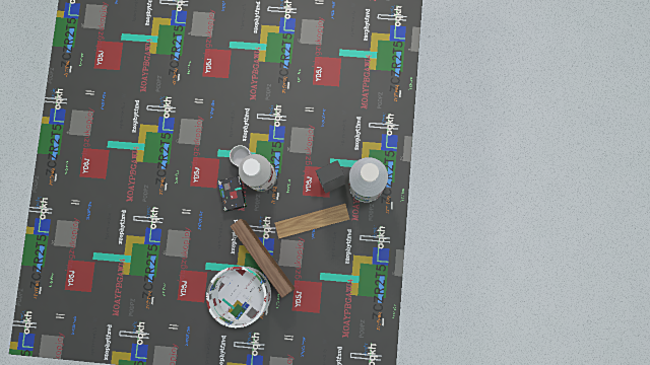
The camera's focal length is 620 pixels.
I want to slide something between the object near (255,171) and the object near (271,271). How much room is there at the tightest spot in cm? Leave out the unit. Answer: 6
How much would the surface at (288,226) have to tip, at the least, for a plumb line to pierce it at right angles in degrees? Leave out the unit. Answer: 0
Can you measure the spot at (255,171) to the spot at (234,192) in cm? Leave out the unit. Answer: 13
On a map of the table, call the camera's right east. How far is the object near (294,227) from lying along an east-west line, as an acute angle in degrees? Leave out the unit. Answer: 15
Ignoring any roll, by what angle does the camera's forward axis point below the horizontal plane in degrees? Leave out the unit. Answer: 83
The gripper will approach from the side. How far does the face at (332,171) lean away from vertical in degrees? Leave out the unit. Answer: 89
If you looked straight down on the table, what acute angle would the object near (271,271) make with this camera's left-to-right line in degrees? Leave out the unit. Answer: 53
